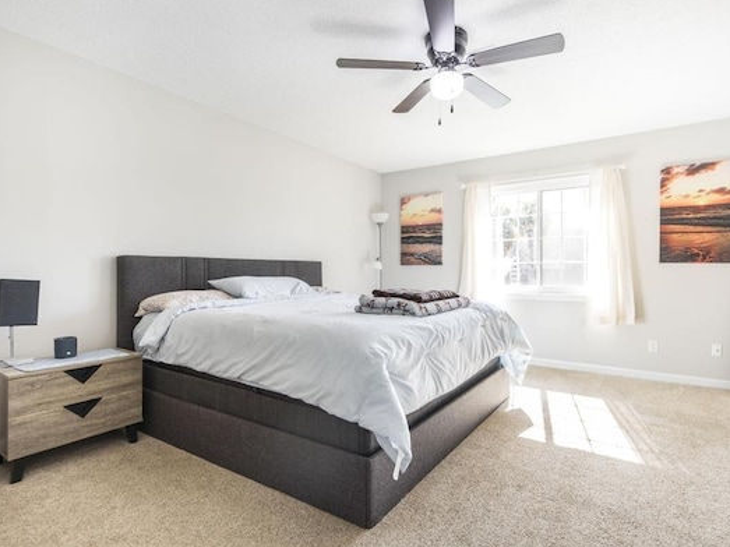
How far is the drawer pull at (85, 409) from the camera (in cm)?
222.7
